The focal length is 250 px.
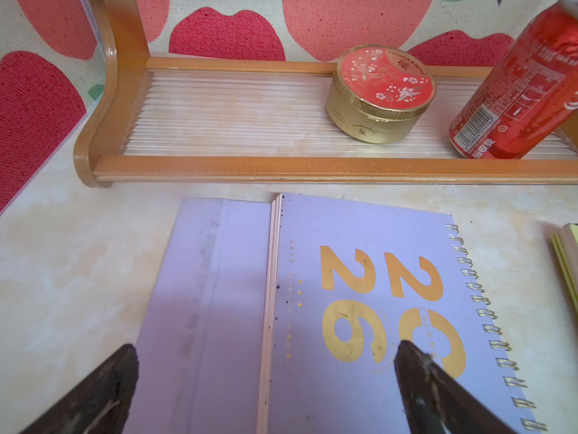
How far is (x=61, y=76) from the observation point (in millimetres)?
276

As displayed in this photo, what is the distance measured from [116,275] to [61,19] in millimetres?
324

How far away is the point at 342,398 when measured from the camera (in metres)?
0.131

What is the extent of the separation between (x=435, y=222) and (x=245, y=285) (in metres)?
0.149

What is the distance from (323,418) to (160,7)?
453 mm

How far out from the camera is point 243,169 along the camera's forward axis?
0.195m

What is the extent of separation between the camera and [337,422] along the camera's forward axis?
0.410 ft

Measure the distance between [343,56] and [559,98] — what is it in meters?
0.168

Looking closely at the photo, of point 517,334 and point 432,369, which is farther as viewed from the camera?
point 517,334

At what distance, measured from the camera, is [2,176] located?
0.219 metres

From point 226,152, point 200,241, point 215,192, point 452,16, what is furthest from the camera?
point 452,16

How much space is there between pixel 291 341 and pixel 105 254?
0.139 metres

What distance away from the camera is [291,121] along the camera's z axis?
276mm

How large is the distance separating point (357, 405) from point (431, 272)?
3.68 inches

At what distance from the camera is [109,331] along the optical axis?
14.1cm

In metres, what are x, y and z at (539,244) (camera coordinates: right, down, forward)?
(0.196, 0.020, 0.225)

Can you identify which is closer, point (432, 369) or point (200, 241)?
point (432, 369)

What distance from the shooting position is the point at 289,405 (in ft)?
0.412

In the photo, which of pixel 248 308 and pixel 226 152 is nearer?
pixel 248 308

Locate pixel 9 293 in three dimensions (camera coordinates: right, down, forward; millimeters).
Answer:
(-179, 46, 144)

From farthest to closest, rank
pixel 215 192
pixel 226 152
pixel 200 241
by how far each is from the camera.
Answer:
pixel 226 152 > pixel 215 192 > pixel 200 241

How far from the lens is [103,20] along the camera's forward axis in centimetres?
19.3

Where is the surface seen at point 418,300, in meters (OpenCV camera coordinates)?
(0.078, 0.048, 0.166)
